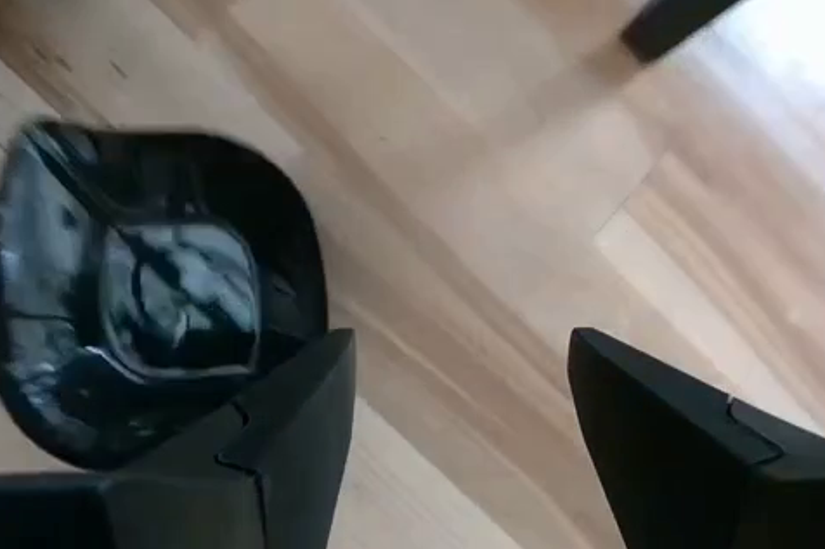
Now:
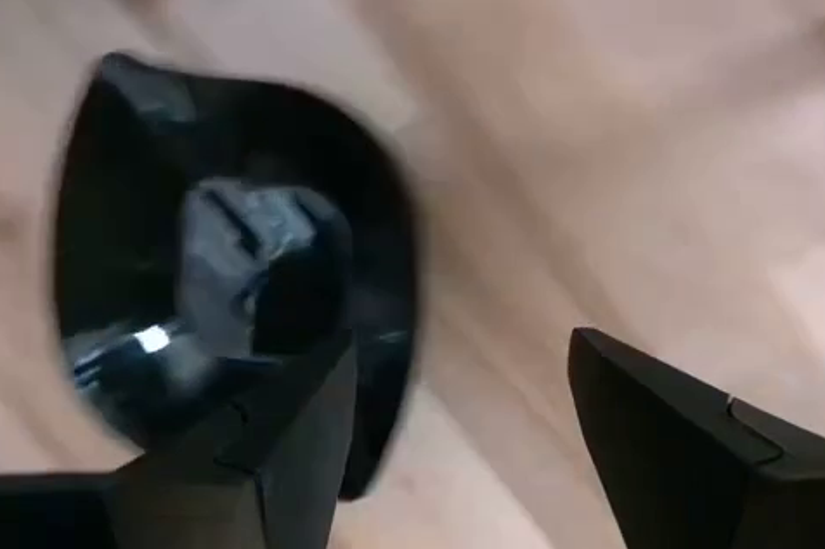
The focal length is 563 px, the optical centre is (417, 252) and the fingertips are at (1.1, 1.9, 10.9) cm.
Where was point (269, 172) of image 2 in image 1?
[179, 204]
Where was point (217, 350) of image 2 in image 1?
[147, 371]
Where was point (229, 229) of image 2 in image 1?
[147, 262]
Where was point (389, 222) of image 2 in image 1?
[298, 240]
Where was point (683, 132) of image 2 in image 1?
[506, 142]
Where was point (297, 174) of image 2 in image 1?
[205, 203]
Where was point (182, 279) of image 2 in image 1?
[109, 309]
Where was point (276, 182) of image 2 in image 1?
[187, 212]
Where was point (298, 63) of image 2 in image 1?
[194, 116]
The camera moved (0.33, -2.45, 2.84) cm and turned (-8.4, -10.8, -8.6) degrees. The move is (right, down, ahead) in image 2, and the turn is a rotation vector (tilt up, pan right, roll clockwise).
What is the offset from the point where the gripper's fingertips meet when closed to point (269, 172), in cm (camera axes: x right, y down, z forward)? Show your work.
Match in image 1: (179, 204)
Lens distortion: small
With the camera's turn undone = (179, 204) rotated by (8.4, 10.8, 8.6) degrees = (307, 98)
Shift in y = 98 - 172 = -74 px
Pixels from centre = 98 - 252 = -154 px
Depth = (focal length * move down - pixels from centre * move ahead) / shift = (563 * (-2.45) - (-154) * 2.84) / (-74) = (-1379.35 - (-437.36)) / (-74) = -941.99 / (-74) = 12.7 cm
Right of the camera = (x - centre x) * depth / focal length = (269 - 417) * 12.7 / 563 = -3.3 cm
Down from the camera = (y - centre y) * depth / focal length = (172 - 252) * 12.7 / 563 = -1.8 cm
Offset = (right, down, depth) - fingertips = (-3.3, -1.8, 12.7) - (1.1, 1.9, 10.9) = (-4.4, -3.7, 1.8) cm
Between the fingers? no
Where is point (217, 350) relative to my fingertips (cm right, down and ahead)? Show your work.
Match in image 1: (147, 371)
Lens distortion: small
With the camera's turn undone = (147, 371) rotated by (8.4, 10.8, 8.6) degrees = (263, 251)
Shift in y = 251 - 350 = -99 px
Pixels from centre = 251 - 252 = -1 px
Depth = (focal length * move down - pixels from centre * move ahead) / shift = (563 * (-2.45) - (-1) * 2.84) / (-99) = (-1379.35 - (-2.84)) / (-99) = -1376.51 / (-99) = 13.9 cm
Right of the camera = (x - centre x) * depth / focal length = (217 - 417) * 13.9 / 563 = -4.9 cm
Down from the camera = (y - centre y) * depth / focal length = (350 - 252) * 13.9 / 563 = 2.4 cm
Offset = (right, down, depth) - fingertips = (-4.9, 2.4, 13.9) - (1.1, 1.9, 10.9) = (-6.0, 0.5, 3.0) cm
Between the fingers? no
